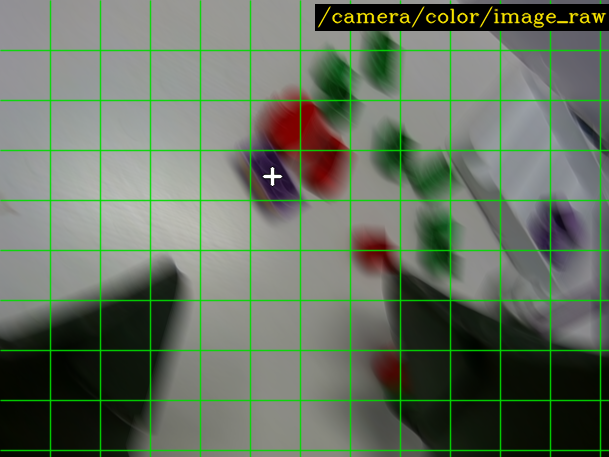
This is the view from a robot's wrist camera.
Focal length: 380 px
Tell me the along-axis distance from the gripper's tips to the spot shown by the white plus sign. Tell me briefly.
Estimated 18.0 centimetres.
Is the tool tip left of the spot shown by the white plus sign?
nope
